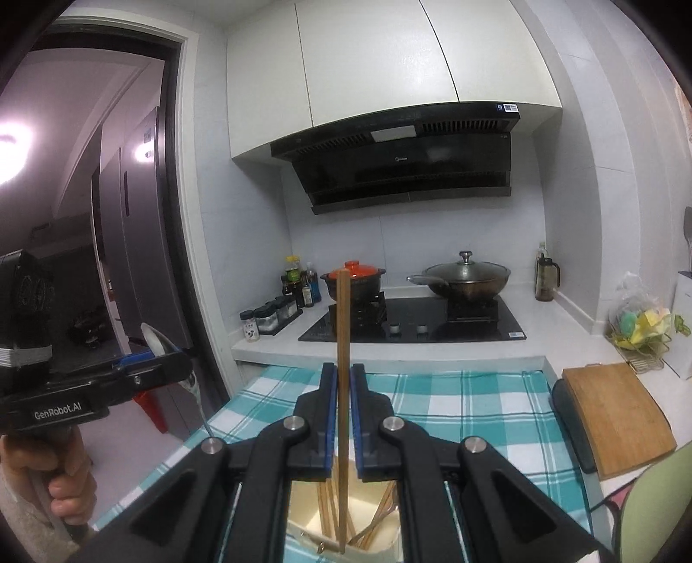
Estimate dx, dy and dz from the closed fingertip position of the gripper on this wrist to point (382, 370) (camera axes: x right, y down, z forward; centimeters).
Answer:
(11.3, 15.8, 58.1)

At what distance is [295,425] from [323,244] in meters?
1.244

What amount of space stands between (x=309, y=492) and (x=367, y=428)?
337 mm

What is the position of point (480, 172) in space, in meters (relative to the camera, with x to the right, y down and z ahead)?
(0.526, -0.481, 0.823)

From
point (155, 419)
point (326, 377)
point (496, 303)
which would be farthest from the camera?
point (155, 419)

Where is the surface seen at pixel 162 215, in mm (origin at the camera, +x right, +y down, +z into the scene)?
(-656, -310, 777)

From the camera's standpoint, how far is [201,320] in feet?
2.705

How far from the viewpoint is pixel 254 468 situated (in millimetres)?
60

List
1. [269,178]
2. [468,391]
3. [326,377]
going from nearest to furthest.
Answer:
[326,377], [468,391], [269,178]

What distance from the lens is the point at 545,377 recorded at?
511 mm

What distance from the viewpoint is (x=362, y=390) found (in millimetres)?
102

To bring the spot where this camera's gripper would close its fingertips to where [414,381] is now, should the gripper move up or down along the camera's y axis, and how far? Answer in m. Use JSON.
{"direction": "down", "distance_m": 0.177}

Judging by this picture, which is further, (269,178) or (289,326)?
(269,178)

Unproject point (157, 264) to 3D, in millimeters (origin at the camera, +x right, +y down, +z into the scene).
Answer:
(-733, -139, 867)

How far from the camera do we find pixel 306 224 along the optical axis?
50.32 inches

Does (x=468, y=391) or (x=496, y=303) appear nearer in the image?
(x=468, y=391)

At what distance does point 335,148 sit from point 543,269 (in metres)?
0.948

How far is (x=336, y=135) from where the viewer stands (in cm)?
75.7

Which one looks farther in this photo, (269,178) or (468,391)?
(269,178)

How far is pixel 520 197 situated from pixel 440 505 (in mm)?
1227

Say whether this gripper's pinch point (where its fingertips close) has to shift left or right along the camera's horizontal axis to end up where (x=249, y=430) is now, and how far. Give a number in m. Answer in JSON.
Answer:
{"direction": "left", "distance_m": 0.221}

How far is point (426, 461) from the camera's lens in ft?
0.205

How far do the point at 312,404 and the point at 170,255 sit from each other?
92.0cm

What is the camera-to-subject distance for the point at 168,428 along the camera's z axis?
1.445 metres

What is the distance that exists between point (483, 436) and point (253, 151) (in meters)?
1.158

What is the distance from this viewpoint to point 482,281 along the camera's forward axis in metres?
0.715

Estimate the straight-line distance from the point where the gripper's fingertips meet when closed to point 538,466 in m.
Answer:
0.468
